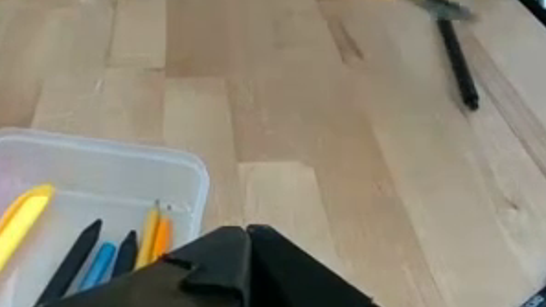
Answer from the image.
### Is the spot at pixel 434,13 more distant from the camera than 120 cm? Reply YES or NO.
NO

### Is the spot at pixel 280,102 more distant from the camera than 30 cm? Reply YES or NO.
YES

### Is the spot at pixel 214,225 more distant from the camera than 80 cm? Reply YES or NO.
NO

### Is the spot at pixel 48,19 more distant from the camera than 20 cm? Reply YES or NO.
YES

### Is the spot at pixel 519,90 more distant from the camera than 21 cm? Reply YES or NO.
YES

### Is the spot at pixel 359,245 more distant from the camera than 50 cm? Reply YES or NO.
NO

